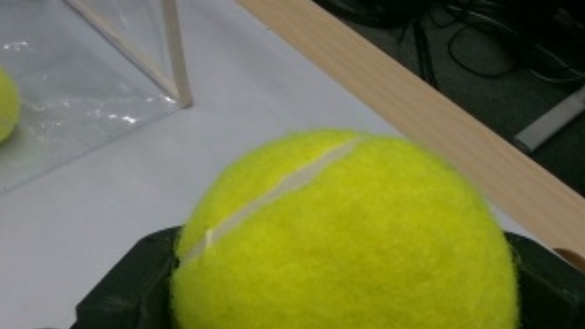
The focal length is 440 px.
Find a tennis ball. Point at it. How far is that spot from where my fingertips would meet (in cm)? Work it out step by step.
Where the fingertips would meet: pixel (330, 254), depth ≈ 11.2 cm
Tennis ball: pixel (345, 275), depth ≈ 6.7 cm
Ahead = object depth − fingertip depth = 6.7 − 11.2 = -4.5 cm
Right of the fingertips ≈ -0.1 cm
Down from the fingertips ≈ 0.0 cm
Straight-line distance = √(ahead² + right² + down²) = √((-4.5)² + (-0.1)² + 0.0²) = 4.5 cm
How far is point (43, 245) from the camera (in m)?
0.279
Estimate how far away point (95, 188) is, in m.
0.307
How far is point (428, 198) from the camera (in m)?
0.071
